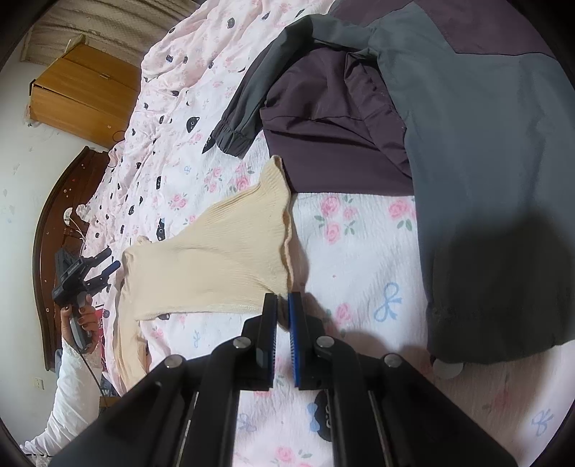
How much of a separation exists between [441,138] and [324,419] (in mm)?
144

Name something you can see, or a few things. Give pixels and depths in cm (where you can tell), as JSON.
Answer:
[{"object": "cream ribbed sweater", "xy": [216, 252], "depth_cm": 17.2}, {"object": "wooden cabinet", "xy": [83, 104]}]

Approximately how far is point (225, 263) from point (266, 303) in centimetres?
6.6

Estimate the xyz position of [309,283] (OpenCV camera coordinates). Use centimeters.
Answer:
(1.6, 2.2, 11.8)

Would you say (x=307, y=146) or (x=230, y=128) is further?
(x=230, y=128)

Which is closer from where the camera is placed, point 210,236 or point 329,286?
point 329,286

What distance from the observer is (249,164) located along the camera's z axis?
17.2cm

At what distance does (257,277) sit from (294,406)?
0.275 feet

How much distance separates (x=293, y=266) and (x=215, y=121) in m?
0.23

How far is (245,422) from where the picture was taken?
11.4 centimetres

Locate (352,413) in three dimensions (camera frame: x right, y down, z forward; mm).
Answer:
(19, 45, 43)

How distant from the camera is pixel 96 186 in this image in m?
1.19

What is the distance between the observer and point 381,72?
89 mm

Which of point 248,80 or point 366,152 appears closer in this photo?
point 366,152

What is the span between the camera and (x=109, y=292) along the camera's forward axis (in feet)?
1.57

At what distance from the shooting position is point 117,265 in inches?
15.63

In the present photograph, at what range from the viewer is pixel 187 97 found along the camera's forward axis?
0.42 meters

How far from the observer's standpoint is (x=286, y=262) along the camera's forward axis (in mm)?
126
